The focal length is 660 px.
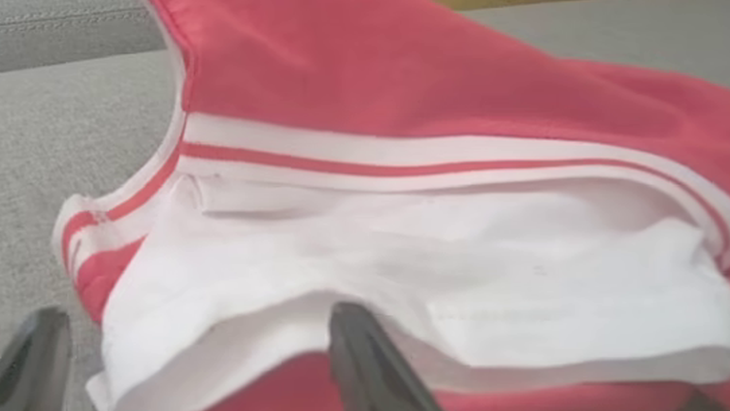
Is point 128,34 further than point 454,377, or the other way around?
point 128,34

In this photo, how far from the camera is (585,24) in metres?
0.428

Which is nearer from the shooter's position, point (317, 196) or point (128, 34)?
point (317, 196)

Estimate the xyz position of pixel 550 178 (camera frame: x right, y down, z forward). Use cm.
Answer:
(4.1, -0.6, 16.9)

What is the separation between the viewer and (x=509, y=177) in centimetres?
17.2

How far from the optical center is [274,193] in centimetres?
16.9

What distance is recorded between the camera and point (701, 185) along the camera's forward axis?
0.171 metres

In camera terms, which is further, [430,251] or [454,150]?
[454,150]

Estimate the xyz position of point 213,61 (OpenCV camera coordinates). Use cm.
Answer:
(-3.8, -3.7, 16.6)

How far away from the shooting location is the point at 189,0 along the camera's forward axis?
17.2 cm

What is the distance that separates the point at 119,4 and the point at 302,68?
324 millimetres

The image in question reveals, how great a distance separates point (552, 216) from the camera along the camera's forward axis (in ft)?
0.549

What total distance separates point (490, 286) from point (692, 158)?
7.3 cm

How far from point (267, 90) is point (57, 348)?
10.6cm

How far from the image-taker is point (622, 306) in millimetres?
144

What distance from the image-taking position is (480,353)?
134 millimetres

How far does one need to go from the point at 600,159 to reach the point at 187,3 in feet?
0.357

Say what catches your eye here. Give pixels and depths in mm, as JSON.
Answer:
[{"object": "bunched white sleeve", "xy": [478, 280], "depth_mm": 149}]
